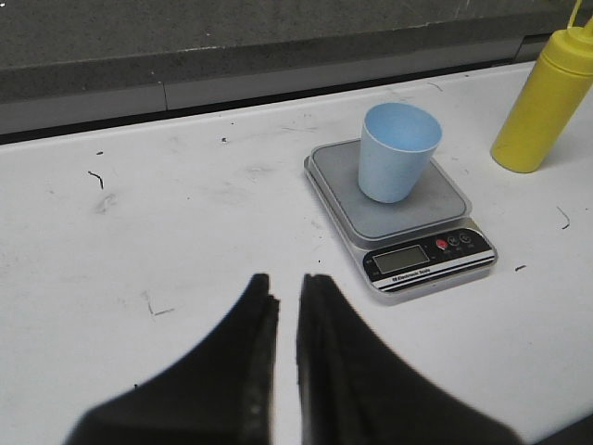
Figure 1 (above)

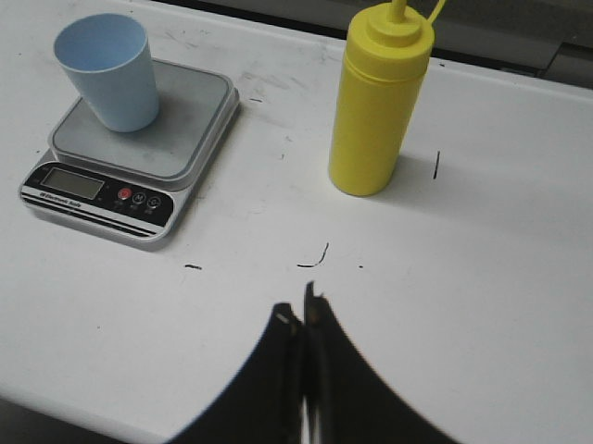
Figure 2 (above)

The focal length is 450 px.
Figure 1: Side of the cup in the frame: right.
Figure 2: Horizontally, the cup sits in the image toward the left.
